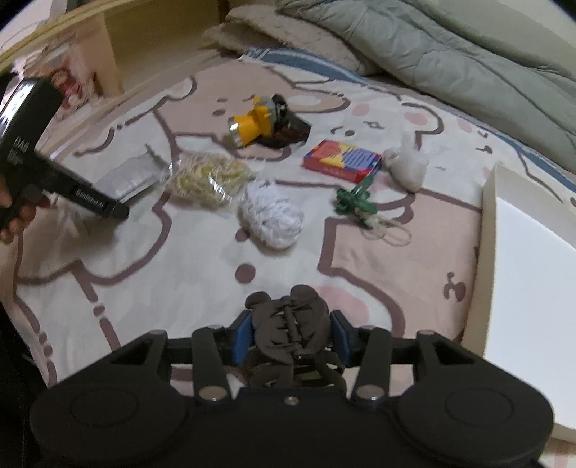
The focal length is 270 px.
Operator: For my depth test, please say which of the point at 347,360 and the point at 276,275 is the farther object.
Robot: point at 276,275
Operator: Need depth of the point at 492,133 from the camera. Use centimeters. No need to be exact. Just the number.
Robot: 43
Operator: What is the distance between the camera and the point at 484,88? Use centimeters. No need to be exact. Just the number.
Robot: 46
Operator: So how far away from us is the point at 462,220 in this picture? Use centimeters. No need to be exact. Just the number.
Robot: 28
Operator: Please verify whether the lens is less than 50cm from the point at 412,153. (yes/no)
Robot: yes
